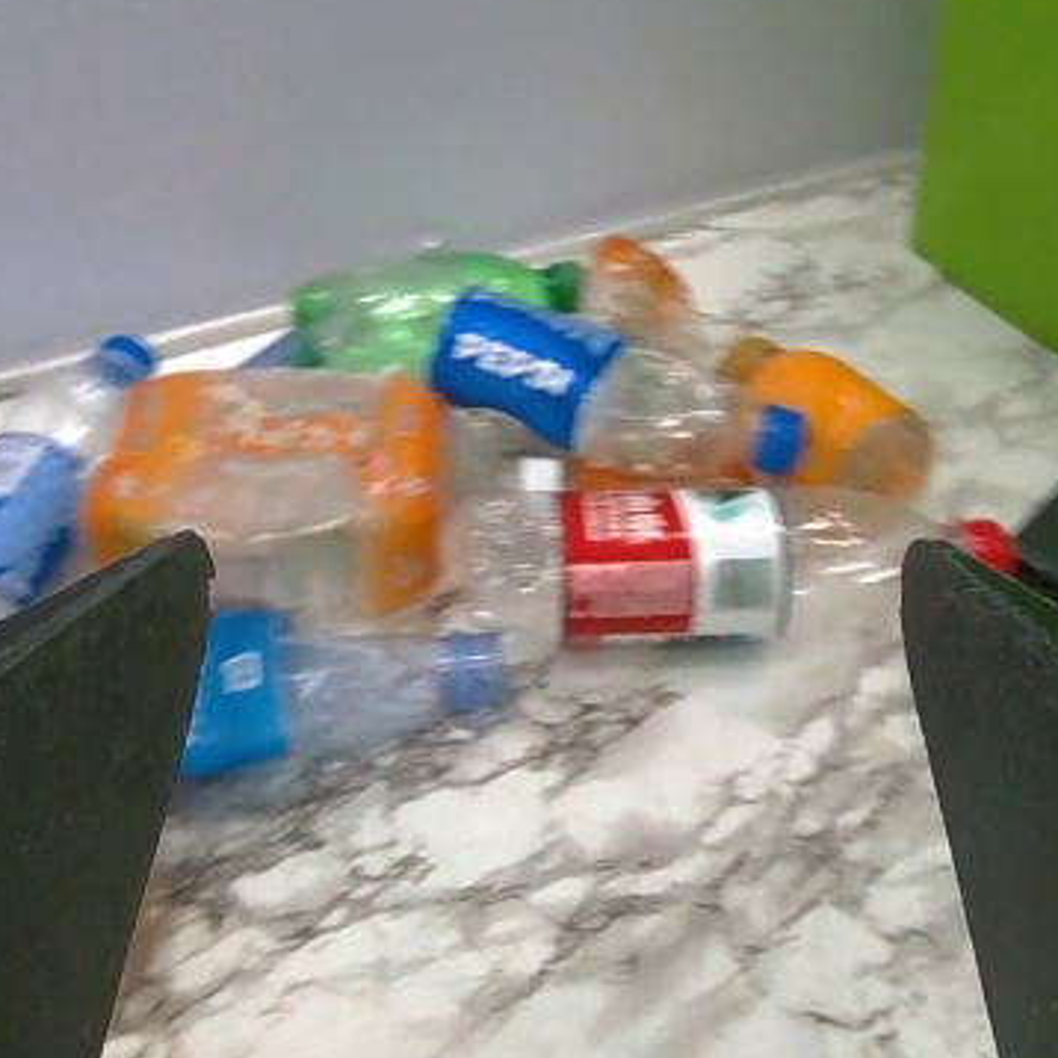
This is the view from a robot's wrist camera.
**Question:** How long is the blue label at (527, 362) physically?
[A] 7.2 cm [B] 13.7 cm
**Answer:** A

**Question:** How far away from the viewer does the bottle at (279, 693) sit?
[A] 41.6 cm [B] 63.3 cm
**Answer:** A

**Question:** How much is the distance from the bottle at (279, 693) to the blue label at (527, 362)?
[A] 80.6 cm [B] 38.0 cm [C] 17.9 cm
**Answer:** C

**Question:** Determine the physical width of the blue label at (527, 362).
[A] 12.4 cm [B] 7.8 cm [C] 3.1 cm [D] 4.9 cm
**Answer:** D

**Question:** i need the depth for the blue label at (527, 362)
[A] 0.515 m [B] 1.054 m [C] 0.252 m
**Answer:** A

